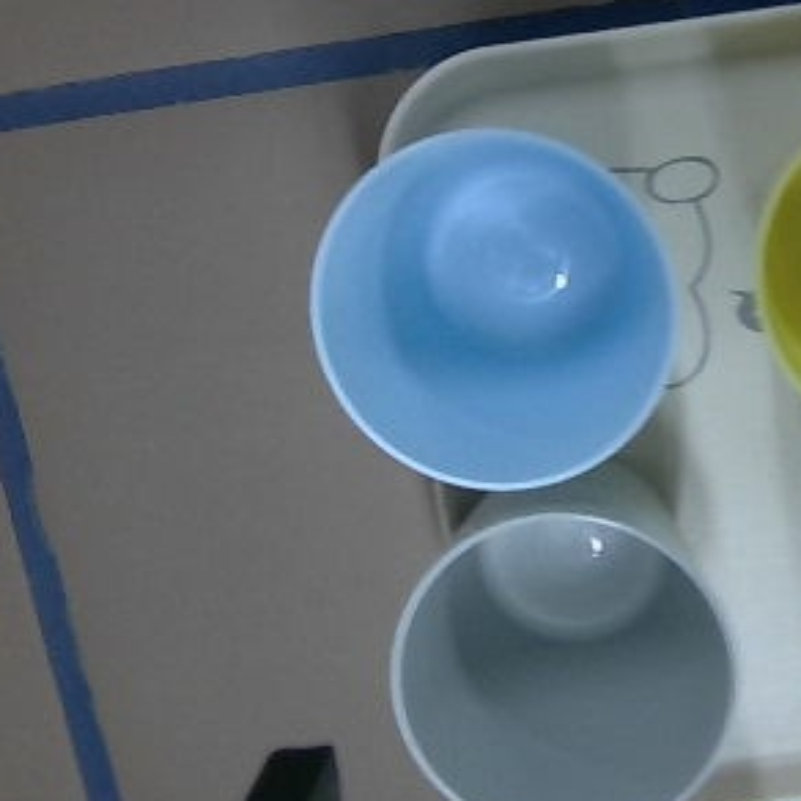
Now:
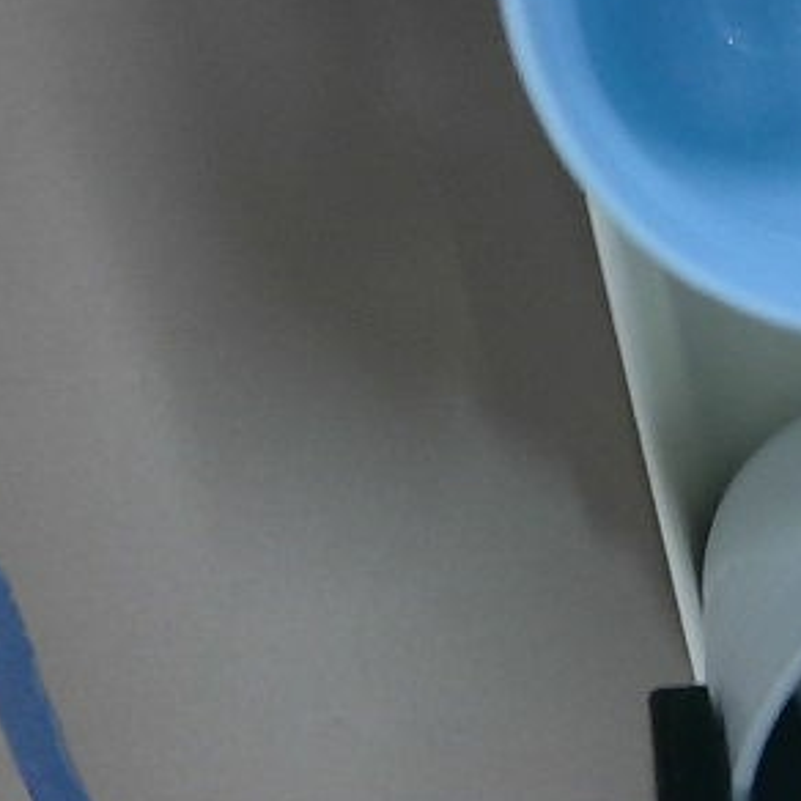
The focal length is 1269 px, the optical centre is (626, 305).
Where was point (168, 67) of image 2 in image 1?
[207, 271]
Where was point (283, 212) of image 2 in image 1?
[266, 358]
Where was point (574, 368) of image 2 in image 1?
hidden
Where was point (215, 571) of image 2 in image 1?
[208, 564]
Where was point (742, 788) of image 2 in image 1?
on the gripper
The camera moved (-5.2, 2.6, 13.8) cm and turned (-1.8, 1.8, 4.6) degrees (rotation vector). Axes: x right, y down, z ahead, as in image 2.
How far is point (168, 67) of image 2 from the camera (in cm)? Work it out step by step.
In image 1: (207, 271)
Lens distortion: small
Without the rotation = (207, 271) rotated by (1.8, -1.8, -4.6) degrees = (159, 266)
Disparity in y = 266 - 67 = 199 px
Pixels from centre = 266 - 305 = -39 px
Depth = (focal length * move down - pixels from centre * move ahead) / disparity = (1269 * 2.6 - (-39) * 13.8) / 199 = (3299.4 - (-538.2)) / 199 = 3837.6 / 199 = 19.3 cm
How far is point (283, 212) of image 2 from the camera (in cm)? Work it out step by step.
In image 1: (266, 358)
Lens distortion: small
Without the rotation = (266, 358) rotated by (1.8, -1.8, -4.6) degrees = (227, 349)
Disparity in y = 349 - 212 = 137 px
Pixels from centre = 349 - 305 = 44 px
Depth = (focal length * move down - pixels from centre * move ahead) / disparity = (1269 * 2.6 - 44 * 13.8) / 137 = (3299.4 - 607.2) / 137 = 2692.2 / 137 = 19.7 cm
